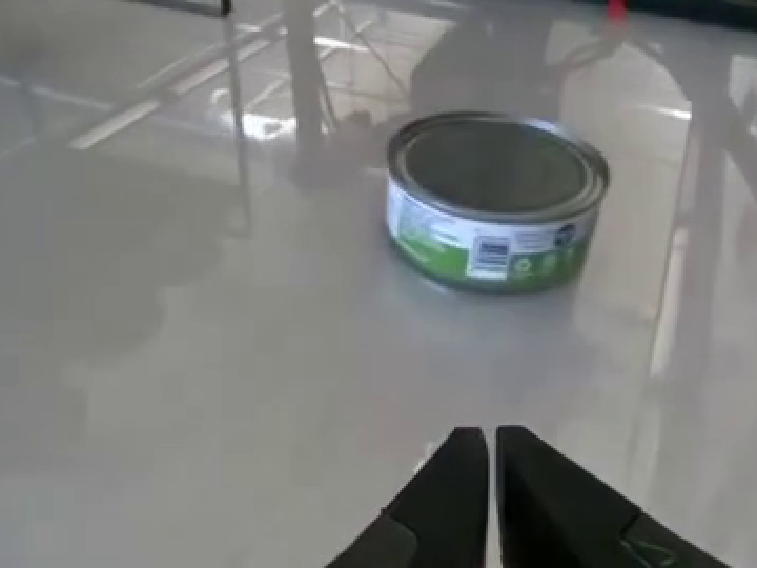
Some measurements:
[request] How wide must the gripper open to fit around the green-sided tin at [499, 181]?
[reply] Around 7.7 centimeters across.
